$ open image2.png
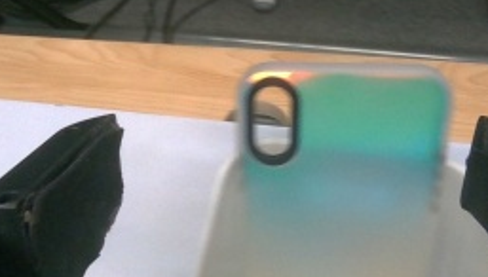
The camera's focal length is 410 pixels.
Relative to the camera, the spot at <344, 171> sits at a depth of 149 mm.
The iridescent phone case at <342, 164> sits 148 mm from the camera.
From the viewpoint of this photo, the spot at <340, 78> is 136 mm away.
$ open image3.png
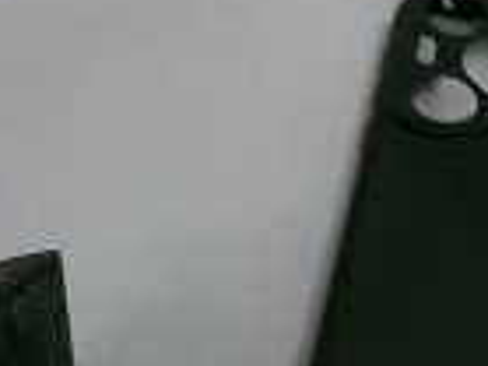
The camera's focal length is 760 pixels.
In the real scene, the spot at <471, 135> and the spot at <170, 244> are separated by 78 mm, point to point.
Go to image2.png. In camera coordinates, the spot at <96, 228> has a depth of 83 mm.
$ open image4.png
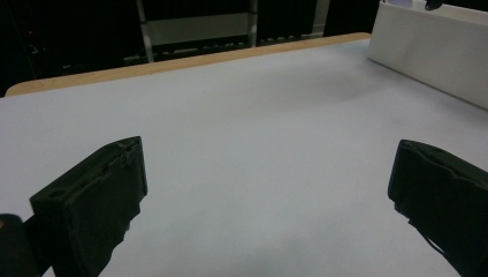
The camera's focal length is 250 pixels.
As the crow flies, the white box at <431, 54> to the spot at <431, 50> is 7 mm.
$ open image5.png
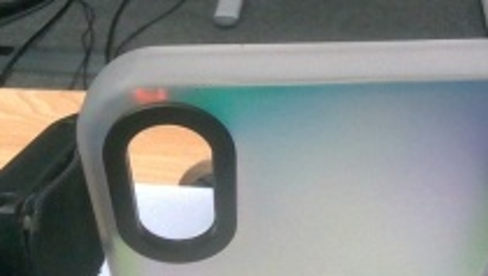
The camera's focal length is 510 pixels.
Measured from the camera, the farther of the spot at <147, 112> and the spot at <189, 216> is the spot at <189, 216>.
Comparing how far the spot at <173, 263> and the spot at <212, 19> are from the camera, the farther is the spot at <212, 19>.
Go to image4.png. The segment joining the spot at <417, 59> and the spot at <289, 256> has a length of 378 mm.
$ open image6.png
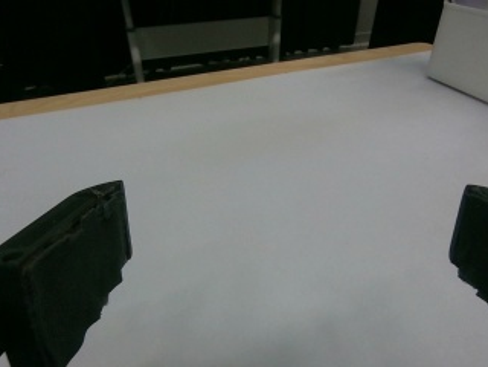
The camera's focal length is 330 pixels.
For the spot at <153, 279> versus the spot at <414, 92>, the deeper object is the spot at <414, 92>.
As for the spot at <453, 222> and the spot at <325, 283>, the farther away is the spot at <453, 222>.
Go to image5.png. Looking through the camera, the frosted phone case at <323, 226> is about 79 mm away.
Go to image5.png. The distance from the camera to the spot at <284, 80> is 65 mm.
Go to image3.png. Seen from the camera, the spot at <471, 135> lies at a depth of 186 mm.
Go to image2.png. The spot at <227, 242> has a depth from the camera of 159 mm.
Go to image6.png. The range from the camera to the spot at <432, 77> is 439 mm.
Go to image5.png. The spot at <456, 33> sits 1357 mm from the camera.
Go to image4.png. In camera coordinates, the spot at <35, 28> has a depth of 1511 mm.
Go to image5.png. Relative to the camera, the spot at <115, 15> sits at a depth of 1503 mm.
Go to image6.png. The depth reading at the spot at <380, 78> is 449 mm.
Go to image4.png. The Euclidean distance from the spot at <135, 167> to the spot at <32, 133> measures 259 mm.
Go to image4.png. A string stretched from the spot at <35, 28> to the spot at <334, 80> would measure 1896 mm.
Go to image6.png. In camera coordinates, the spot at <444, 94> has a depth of 408 mm.
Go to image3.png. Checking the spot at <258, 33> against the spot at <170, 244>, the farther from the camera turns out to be the spot at <258, 33>.
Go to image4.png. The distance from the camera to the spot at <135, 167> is 82 mm.
